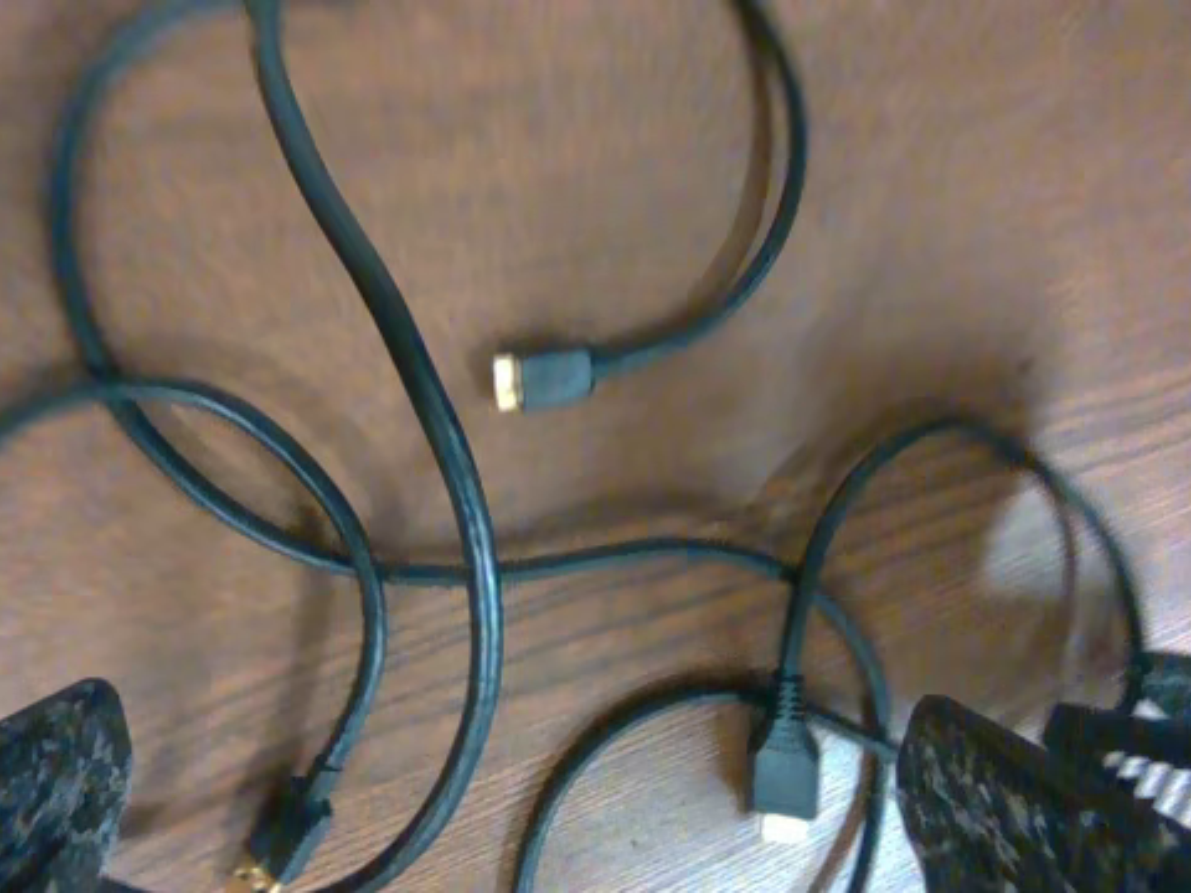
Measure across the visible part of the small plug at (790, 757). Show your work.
Physical span ≈ 2.0 cm
Opposite edges: (750, 757), (817, 757)
Span in the image = 817 − 750 = 67 px
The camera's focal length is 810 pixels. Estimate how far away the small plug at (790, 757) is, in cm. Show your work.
Depth = focal length × physical span / span in the image = 810 × 2.0 / 67 = 24.2 cm
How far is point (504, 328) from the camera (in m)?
0.218
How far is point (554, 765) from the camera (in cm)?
22.6
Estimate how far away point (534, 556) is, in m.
0.223
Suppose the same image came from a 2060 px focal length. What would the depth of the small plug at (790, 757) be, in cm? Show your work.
Depth = focal length × physical span / span in the image = 2060 × 2.0 / 67 = 61.5 cm
